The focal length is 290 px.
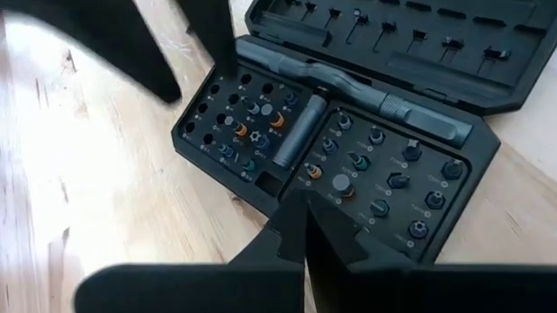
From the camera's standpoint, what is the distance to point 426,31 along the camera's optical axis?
154 millimetres

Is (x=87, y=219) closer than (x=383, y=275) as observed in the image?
No

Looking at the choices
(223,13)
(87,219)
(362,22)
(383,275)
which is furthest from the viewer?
(87,219)

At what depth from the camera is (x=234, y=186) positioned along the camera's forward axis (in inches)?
6.38

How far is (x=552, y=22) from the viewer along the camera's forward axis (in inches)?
5.21

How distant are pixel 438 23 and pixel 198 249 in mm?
191

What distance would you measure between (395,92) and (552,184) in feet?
0.252

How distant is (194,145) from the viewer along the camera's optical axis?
7.13 inches

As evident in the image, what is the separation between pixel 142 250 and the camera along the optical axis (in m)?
0.204

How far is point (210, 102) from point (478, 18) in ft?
0.506

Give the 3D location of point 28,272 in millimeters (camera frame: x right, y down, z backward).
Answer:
(-214, 100, -247)

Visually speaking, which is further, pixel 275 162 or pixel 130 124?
pixel 130 124

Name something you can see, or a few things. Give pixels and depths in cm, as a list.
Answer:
- tool case (339,143): 14.7 cm

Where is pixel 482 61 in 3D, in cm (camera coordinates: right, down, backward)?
(9.9, -4.6, -14.0)

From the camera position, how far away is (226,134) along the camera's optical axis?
17.4 cm

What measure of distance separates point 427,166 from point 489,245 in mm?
43

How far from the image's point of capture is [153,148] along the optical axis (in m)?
0.226

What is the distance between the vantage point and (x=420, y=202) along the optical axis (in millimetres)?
126
